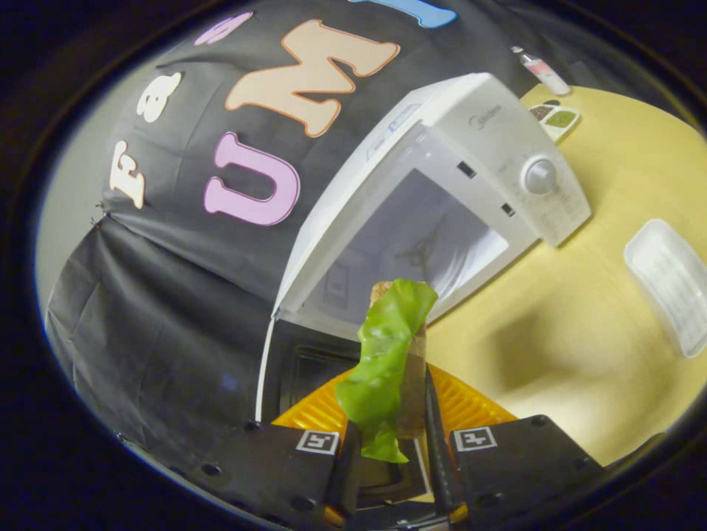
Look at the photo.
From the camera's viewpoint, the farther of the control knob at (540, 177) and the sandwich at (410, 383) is the control knob.
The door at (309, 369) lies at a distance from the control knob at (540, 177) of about 37.6 cm.
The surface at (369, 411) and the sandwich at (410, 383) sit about 3.1 cm from each other.
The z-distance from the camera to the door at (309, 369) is 29.0 cm.
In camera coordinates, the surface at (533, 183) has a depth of 16.5 cm.
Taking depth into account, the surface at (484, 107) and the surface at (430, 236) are 26.9 cm apart.
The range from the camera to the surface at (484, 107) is 12.5 cm.
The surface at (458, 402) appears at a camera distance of 8.3 cm.
